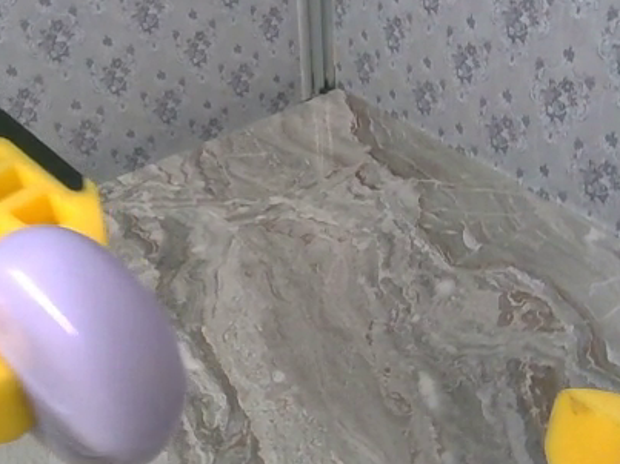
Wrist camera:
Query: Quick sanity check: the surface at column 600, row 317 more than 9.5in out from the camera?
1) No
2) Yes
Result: 2
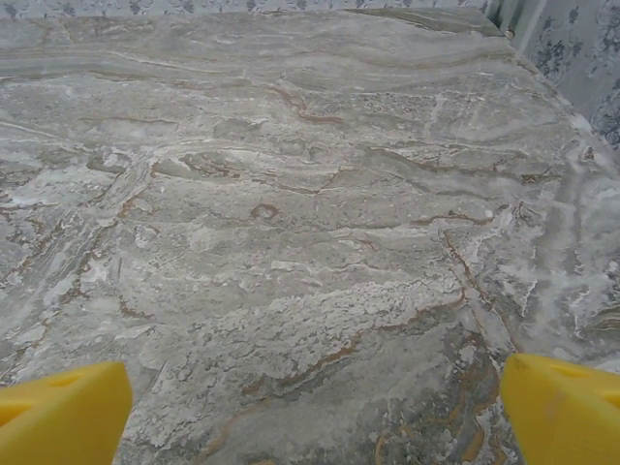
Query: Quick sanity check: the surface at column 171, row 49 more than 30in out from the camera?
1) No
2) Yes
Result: 1
